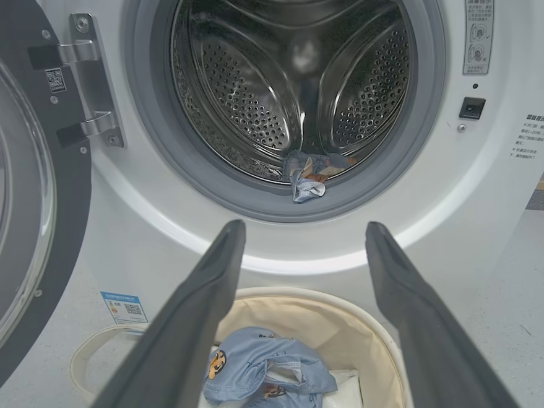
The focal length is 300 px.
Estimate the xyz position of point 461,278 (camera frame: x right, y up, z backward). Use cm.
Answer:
(26.3, -10.5, -39.6)

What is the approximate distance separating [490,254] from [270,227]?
29.8 cm

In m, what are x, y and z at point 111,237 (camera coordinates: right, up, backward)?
(-0.229, -0.048, -0.472)

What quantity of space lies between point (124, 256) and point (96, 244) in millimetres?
44

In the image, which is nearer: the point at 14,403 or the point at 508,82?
the point at 508,82

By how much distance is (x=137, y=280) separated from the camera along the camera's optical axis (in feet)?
1.70

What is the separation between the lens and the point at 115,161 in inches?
16.34

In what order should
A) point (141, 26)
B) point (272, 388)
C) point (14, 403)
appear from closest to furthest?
point (141, 26) < point (272, 388) < point (14, 403)

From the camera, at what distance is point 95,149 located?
0.40 m

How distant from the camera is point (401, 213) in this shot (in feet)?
1.24

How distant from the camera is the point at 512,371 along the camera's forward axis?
0.52m

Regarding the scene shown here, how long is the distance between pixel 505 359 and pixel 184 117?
71.8cm

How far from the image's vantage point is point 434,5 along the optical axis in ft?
0.81

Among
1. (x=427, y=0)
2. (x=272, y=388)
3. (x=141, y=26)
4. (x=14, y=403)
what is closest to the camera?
(x=427, y=0)

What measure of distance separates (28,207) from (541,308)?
36.50 inches

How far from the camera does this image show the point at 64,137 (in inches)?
12.97

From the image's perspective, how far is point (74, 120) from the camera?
33.5 cm

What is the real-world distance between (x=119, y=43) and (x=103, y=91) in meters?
0.06

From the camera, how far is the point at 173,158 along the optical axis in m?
0.40

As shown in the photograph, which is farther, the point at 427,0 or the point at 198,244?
the point at 198,244

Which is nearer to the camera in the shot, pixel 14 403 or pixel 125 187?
pixel 125 187

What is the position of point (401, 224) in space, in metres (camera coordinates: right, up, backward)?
(0.170, -0.028, -0.387)

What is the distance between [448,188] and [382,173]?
0.08 m
